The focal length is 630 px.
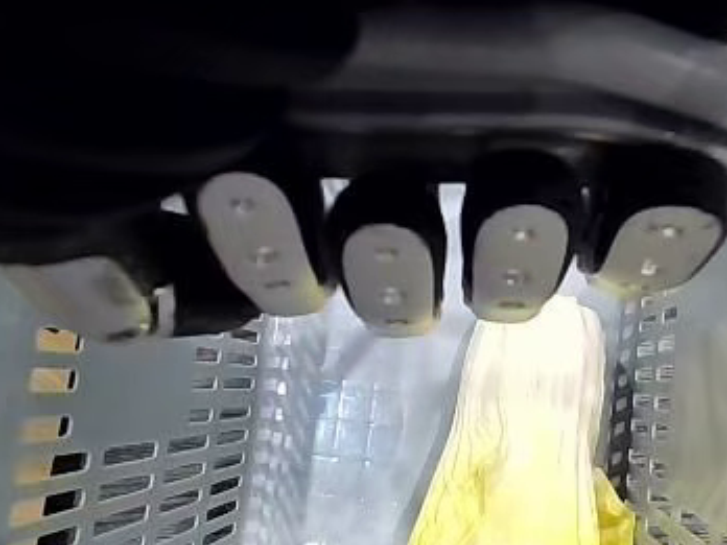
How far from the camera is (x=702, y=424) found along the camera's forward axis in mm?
216

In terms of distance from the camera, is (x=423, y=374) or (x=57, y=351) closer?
(x=57, y=351)

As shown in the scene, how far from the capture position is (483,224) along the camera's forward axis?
77mm

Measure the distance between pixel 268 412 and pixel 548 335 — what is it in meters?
0.154

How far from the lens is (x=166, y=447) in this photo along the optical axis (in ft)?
0.919

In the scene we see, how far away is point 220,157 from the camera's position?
67 mm

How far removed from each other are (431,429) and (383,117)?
319 millimetres

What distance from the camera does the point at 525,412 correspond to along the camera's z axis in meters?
0.312

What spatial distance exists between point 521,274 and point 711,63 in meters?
0.033

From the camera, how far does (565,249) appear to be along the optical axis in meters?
0.079

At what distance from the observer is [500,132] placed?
7.0 centimetres

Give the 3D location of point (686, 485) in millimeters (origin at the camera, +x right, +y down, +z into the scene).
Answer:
(117, 77, 219)

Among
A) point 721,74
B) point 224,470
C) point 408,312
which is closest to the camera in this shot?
point 721,74

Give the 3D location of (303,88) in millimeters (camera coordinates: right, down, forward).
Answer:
(-6, -17, 63)

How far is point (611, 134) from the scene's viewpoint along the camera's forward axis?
0.068 m

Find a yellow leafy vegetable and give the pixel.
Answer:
(523, 523)

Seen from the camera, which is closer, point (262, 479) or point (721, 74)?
point (721, 74)

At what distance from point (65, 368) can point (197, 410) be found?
0.082m
